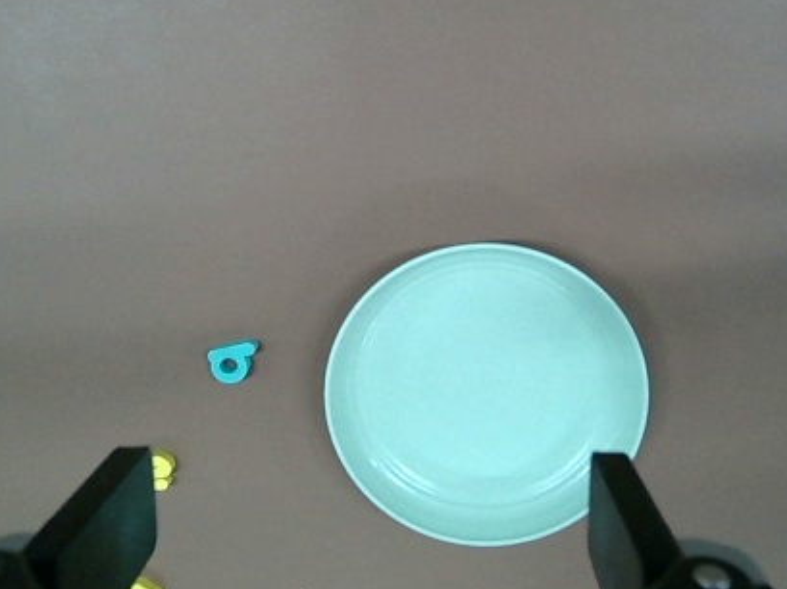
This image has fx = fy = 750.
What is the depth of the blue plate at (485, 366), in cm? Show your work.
Physical span ≈ 19.5 cm
Edge pixels: (387, 511), (580, 274)
Span in the image = sqrt((580 - 387)^2 + (511 - 274)^2) = 306 px
Distance from the camera = focal length * physical span / span in the image = 750 * 19.5 / 306 = 47.8 cm
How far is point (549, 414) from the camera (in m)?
0.48
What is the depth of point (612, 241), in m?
0.46
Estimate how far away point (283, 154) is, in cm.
46.1
